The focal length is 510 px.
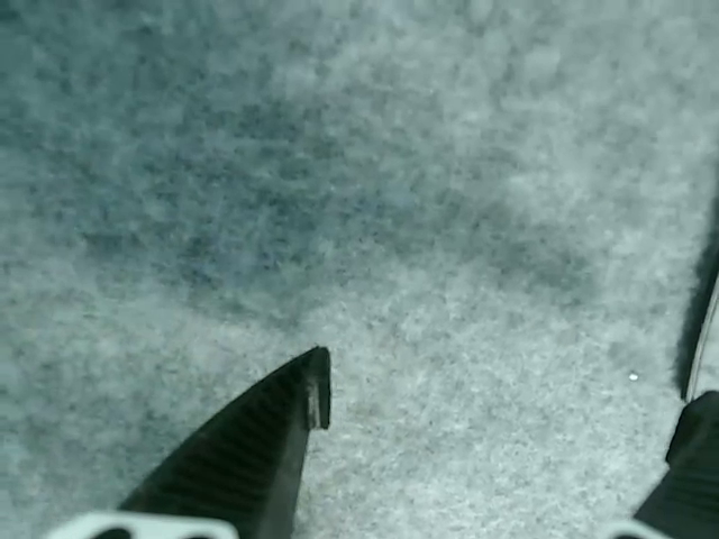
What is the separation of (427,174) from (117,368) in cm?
9.4

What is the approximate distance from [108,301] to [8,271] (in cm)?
2.4

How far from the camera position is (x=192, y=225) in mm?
121

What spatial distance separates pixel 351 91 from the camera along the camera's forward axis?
11.2cm

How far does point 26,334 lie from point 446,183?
11.2 cm

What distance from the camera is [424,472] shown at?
14.7cm

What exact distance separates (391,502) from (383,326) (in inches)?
2.23

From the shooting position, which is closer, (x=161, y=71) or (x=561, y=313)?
(x=161, y=71)

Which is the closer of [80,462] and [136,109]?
[136,109]

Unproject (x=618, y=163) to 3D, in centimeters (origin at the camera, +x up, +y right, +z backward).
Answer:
(2.5, 5.8, -11.9)

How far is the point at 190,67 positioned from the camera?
10.9 cm

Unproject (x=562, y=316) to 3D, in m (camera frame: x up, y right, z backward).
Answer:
(-0.012, 0.050, -0.133)

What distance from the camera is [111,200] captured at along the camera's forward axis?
0.12m

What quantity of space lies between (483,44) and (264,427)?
91mm

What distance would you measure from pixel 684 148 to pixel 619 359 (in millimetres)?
57

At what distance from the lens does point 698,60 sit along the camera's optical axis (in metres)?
0.11

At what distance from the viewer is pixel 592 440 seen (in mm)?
146

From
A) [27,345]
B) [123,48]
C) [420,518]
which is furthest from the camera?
[420,518]

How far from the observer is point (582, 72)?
11.2 centimetres

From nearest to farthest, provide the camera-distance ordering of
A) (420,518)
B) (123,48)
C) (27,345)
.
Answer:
(123,48), (27,345), (420,518)

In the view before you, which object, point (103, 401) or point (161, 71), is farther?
point (103, 401)

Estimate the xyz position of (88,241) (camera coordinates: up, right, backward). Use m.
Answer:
(0.007, -0.068, -0.122)

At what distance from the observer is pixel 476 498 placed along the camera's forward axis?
5.94 inches
